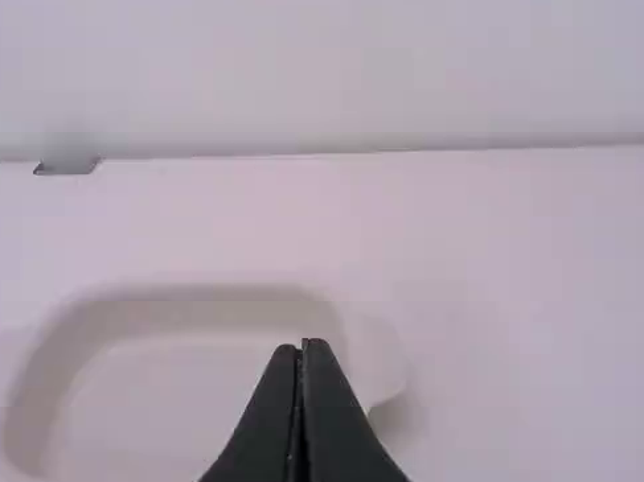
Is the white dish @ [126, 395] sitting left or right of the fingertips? Left
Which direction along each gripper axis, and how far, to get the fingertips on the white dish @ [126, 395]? 10.6 cm to the left, 18.1 cm down, 15.3 cm forward
